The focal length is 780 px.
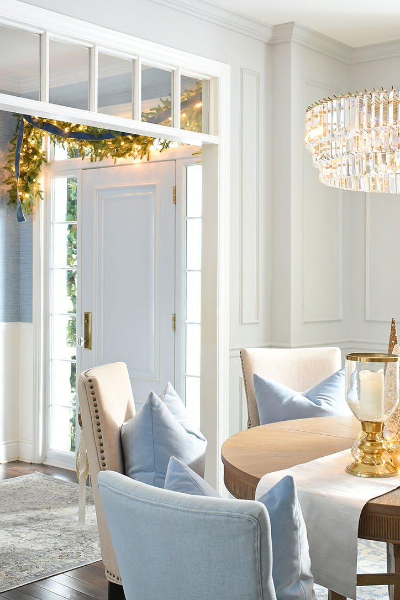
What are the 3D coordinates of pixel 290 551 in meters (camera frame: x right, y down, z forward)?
(0.20, 0.55, 1.71)

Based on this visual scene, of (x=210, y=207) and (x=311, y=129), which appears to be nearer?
(x=311, y=129)

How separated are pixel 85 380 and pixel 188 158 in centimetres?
263

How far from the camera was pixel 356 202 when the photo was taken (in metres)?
5.23

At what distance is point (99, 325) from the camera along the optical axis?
5543mm

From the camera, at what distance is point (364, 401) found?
2.29m

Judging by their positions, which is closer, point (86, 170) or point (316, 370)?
point (316, 370)

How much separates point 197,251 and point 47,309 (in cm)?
151

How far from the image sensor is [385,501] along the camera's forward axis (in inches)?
80.5

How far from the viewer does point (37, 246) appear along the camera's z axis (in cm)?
594

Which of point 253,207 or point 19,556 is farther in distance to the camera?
point 253,207

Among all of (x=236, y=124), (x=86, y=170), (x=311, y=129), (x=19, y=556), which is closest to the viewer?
(x=311, y=129)

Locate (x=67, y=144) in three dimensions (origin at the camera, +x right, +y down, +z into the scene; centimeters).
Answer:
(-94, -110, 554)

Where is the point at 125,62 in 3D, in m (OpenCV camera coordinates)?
(-0.38, -1.20, 3.96)

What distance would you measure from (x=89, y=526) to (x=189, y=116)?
7.66 ft

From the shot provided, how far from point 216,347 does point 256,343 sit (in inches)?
15.2

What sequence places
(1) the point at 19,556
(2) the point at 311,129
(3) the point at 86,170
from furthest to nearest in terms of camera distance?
(3) the point at 86,170 → (1) the point at 19,556 → (2) the point at 311,129

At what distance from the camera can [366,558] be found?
12.3 ft

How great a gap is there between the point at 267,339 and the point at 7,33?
2.34 metres

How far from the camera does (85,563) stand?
3790 millimetres

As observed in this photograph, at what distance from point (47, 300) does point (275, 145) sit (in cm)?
217

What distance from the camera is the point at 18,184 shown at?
5.90 meters

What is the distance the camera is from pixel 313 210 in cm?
496
